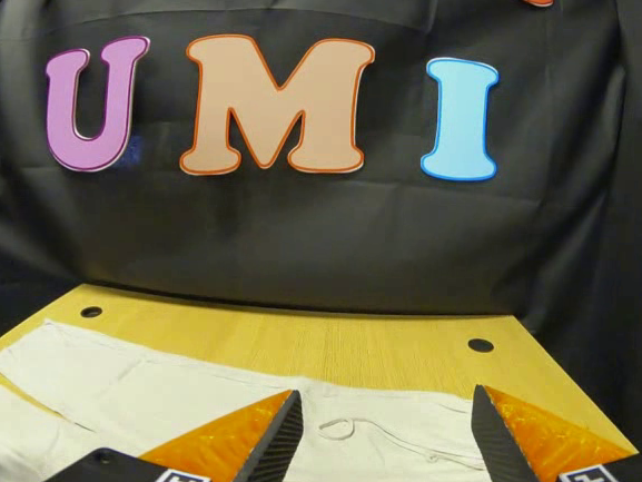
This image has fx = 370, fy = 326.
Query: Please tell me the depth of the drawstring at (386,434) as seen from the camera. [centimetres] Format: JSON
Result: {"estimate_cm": 45.3}
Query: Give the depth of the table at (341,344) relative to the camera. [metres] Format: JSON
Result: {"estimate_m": 0.730}
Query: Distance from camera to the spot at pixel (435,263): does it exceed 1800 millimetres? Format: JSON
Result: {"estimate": false}
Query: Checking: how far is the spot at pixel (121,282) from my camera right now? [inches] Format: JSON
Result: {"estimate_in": 35.6}
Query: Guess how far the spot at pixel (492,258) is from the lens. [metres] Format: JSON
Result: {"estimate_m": 0.840}
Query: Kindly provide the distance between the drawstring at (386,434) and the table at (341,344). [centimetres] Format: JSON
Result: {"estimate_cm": 29.1}
